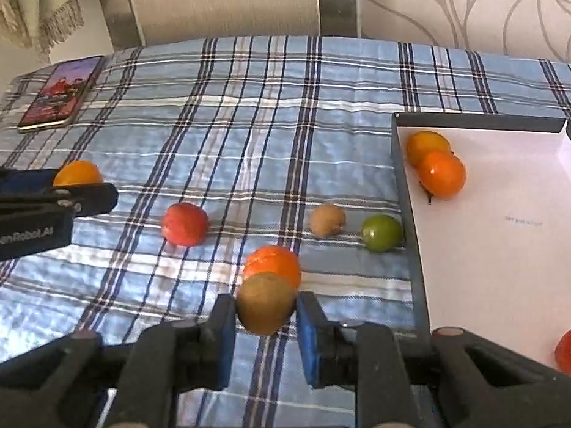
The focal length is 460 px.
the green fruit near <382, 232> is the destination; in depth from the camera, the brownish-yellow round fruit near <266, 298> goes farther
To reach the brownish-yellow round fruit near <266, 298>, the green fruit near <382, 232> would have to move horizontally in the image, toward the left.
The green fruit near <382, 232> is placed, relative to the red fruit near <185, 221>, to the right in this shot.
